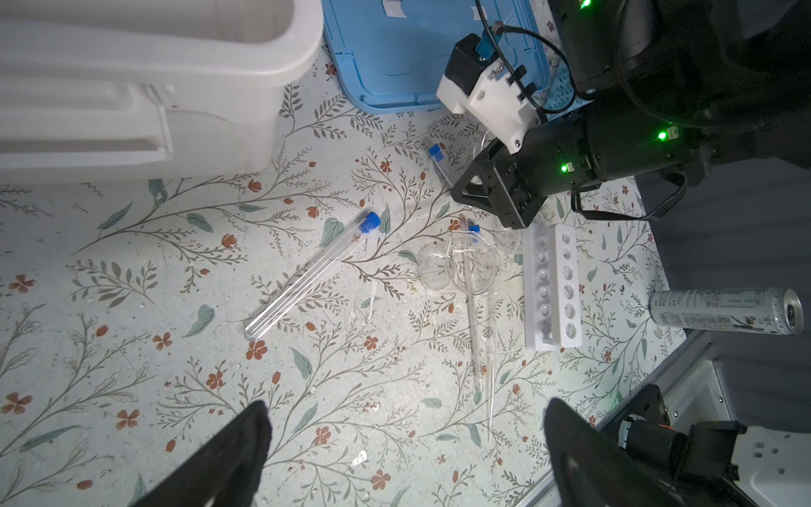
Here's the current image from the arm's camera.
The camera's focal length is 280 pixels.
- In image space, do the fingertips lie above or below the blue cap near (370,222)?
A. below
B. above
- A
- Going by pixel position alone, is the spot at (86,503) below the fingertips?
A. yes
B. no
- A
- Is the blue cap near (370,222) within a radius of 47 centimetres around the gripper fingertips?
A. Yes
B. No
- A
